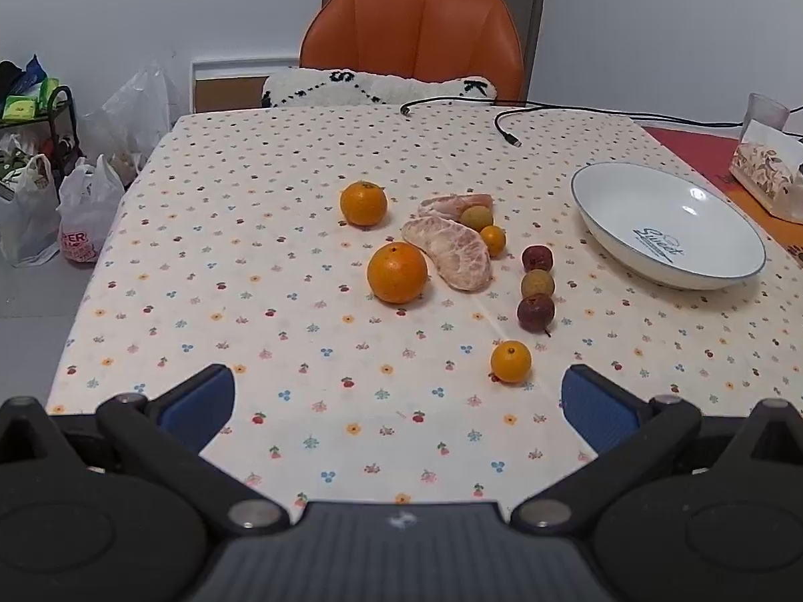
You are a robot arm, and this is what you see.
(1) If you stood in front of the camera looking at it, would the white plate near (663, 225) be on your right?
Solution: no
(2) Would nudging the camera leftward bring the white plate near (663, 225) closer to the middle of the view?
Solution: no
